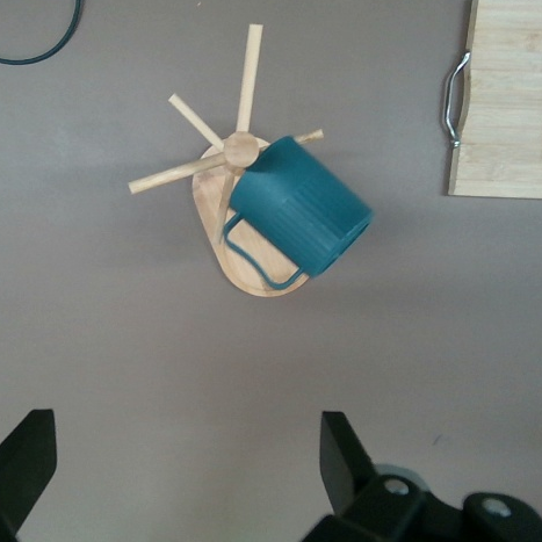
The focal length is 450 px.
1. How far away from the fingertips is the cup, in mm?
225mm
